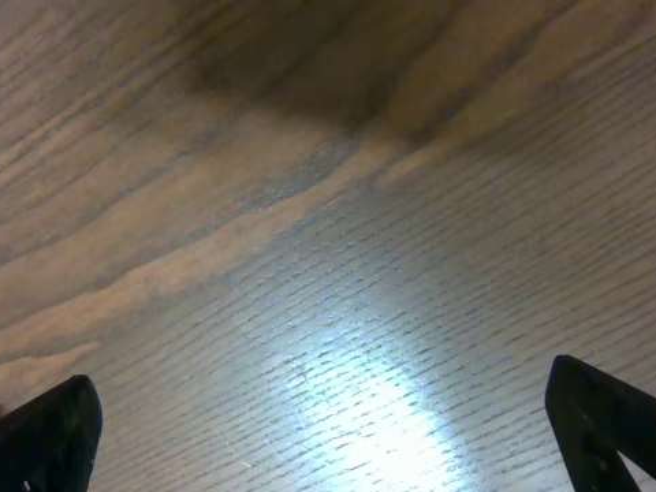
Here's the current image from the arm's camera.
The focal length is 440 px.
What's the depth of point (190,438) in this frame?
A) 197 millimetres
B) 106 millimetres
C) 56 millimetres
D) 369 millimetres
A) 197 millimetres
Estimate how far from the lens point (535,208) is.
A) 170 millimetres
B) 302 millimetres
A) 170 millimetres
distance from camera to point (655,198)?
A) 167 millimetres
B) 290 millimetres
A) 167 millimetres
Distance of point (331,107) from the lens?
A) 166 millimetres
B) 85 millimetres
A) 166 millimetres
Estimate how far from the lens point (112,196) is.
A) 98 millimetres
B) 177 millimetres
B) 177 millimetres
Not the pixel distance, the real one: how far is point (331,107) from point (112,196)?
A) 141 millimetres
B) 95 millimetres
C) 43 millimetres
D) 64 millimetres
B) 95 millimetres
